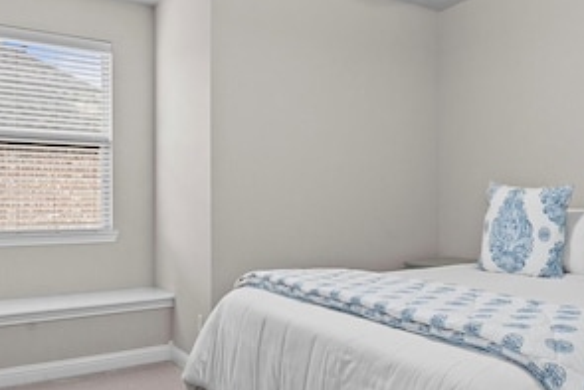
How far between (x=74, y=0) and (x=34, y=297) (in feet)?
6.70

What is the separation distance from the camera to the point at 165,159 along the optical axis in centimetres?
466

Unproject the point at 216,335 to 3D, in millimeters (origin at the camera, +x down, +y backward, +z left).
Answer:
(610, -2725, 303)

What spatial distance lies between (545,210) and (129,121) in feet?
10.4

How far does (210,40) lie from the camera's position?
152 inches

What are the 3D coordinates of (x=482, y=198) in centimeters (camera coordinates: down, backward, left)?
(3, -422, -137)

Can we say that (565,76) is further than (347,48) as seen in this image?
No

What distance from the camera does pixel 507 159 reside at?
3980 millimetres

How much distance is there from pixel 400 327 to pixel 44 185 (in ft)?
11.4

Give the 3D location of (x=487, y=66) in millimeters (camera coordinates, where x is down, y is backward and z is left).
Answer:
(-918, -4183, -1393)

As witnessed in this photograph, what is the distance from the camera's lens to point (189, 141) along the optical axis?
4195 millimetres

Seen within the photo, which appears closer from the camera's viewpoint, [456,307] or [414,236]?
[456,307]

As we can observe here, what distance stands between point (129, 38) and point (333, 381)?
12.1 feet

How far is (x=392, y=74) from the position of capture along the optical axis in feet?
14.7

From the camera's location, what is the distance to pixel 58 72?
15.4 ft

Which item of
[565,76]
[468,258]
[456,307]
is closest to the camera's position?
[456,307]

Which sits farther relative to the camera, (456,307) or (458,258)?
(458,258)

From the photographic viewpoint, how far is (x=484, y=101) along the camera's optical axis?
421cm

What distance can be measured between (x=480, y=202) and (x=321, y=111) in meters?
1.29

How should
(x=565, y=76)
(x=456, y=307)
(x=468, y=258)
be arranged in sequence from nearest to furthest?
(x=456, y=307) < (x=565, y=76) < (x=468, y=258)

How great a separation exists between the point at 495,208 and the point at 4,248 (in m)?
3.22

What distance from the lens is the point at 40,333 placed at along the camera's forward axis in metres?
4.15

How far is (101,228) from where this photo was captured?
477 cm
